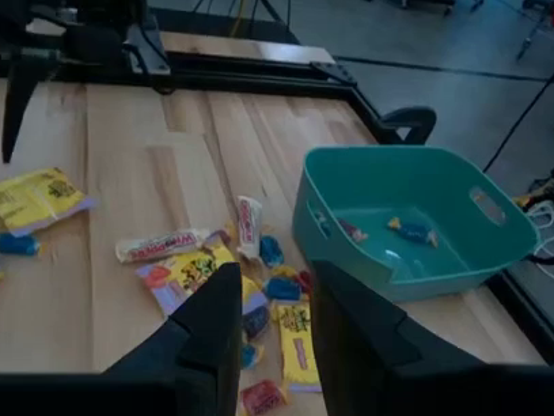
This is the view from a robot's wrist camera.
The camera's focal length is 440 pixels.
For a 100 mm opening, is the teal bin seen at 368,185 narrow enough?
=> No.
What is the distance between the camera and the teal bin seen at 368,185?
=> Approximately 47.5 cm.
